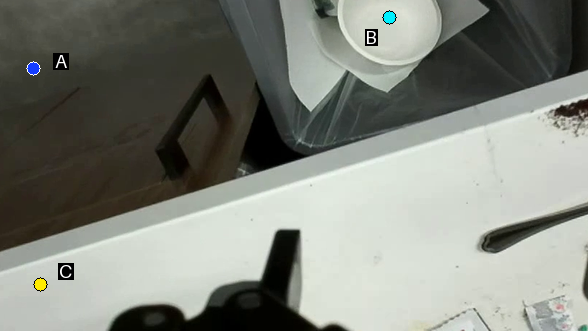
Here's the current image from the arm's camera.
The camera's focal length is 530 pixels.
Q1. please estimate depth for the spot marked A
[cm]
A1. around 127.0 cm

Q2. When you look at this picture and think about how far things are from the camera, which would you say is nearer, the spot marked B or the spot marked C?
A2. the spot marked C

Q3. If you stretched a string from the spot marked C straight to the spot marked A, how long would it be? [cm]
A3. around 96.1 cm

